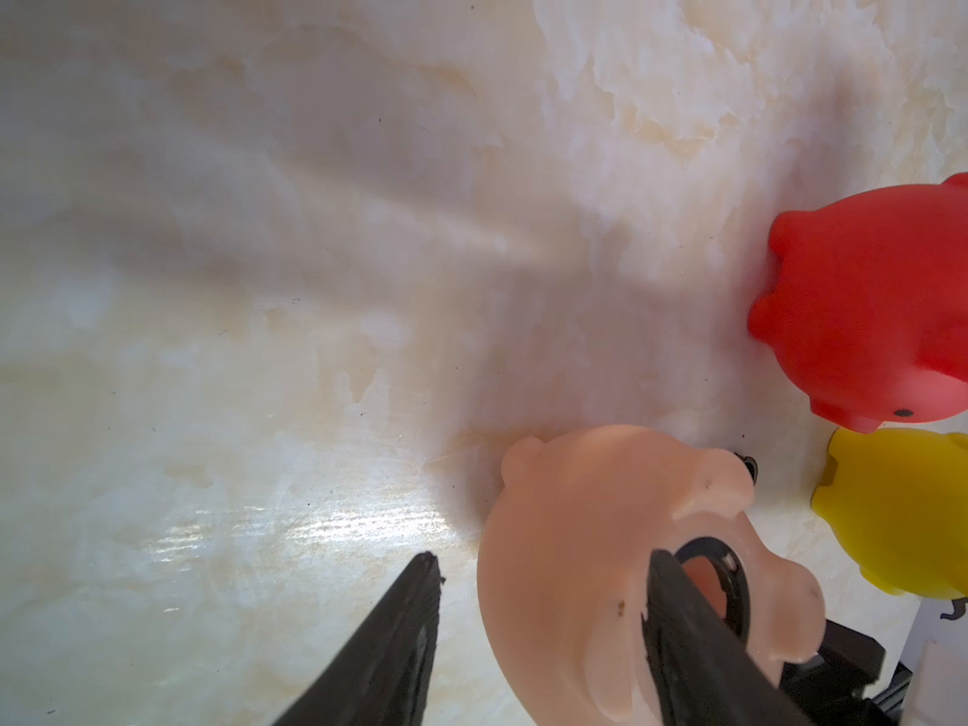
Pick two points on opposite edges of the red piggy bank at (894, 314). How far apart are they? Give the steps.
Physical size ≈ 10.5 cm
Opposite edges: (884, 188), (903, 421)
Apparent size = √((903 - 884)² + (421 - 188)²) = 234 px
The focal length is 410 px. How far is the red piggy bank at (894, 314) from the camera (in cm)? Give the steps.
Depth = focal length × physical size / apparent size = 410 × 10.5 / 234 = 18.4 cm
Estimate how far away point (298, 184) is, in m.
0.125
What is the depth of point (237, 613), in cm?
14.4
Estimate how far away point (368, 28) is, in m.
0.125
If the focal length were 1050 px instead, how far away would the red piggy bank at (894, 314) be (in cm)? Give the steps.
Depth = focal length × physical size / apparent size = 1050 × 10.5 / 234 = 47.1 cm
